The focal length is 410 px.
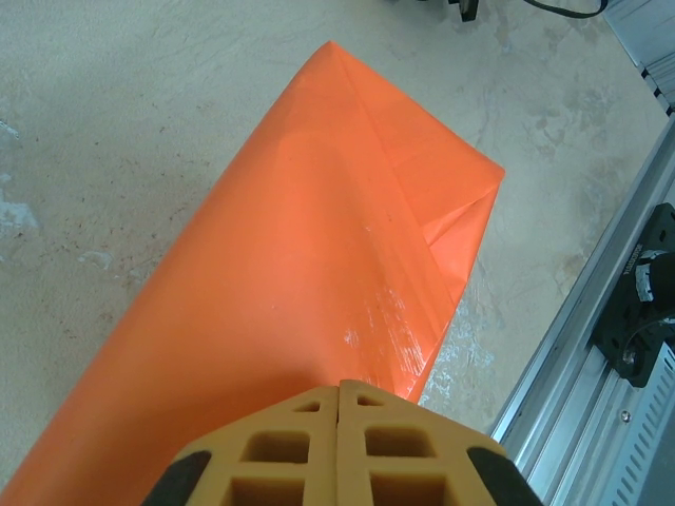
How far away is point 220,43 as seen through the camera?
262 mm

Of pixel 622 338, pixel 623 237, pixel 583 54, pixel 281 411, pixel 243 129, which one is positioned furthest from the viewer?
pixel 583 54

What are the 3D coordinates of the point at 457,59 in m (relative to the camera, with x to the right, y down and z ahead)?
(0.106, -0.164, 0.351)

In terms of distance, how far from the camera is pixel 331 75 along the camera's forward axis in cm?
10.8

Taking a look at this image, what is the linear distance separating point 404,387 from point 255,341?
37 mm

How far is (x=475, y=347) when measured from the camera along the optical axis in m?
0.30

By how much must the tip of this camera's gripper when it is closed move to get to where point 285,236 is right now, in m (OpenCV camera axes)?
(-0.012, -0.037, 0.000)

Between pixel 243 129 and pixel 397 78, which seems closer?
pixel 243 129

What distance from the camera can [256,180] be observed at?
0.10 m

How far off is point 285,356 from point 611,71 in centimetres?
53.0

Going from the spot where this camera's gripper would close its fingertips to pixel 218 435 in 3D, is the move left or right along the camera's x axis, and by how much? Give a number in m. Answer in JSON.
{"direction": "left", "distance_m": 0.020}

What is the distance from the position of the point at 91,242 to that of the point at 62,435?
0.519 feet

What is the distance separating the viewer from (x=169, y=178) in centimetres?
23.4

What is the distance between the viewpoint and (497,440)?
0.30m

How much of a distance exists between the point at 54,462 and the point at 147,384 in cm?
2.1

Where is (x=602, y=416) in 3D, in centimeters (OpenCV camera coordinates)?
(23.1, 14.3, 34.8)

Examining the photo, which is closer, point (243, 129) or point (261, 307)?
point (261, 307)

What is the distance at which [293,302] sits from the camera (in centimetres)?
9.2

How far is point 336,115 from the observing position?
0.342ft

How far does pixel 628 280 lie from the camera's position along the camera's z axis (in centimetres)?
38.5

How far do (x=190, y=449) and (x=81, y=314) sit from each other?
0.571 feet

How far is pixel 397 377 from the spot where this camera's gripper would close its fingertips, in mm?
15

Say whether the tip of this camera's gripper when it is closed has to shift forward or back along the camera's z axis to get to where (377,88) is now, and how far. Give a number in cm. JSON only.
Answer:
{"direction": "forward", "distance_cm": 1.8}

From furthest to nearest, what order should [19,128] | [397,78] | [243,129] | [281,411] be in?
[397,78]
[243,129]
[19,128]
[281,411]

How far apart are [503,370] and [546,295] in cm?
8.1

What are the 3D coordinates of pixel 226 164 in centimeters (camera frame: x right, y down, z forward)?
(-6.5, -5.2, 25.0)

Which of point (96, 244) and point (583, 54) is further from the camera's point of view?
point (583, 54)
